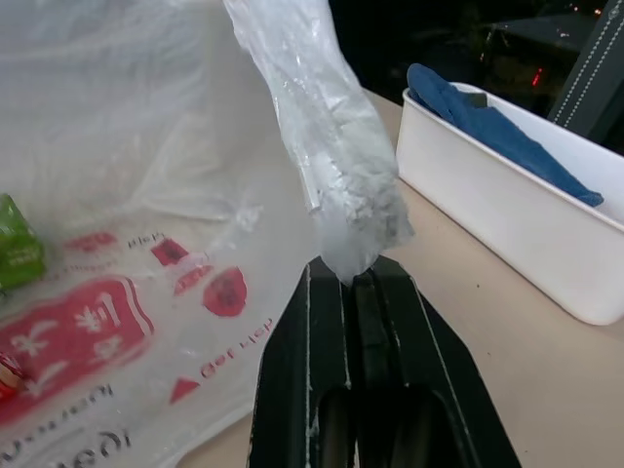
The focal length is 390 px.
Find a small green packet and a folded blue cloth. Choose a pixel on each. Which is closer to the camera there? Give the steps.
Small green packet: at (17, 245), depth ~ 24.7 cm
Folded blue cloth: at (488, 123), depth ~ 35.4 cm
Depths: 24.7 < 35.4
Closer to the camera: small green packet
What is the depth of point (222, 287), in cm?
26.9
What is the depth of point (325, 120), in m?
0.083
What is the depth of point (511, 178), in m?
0.315
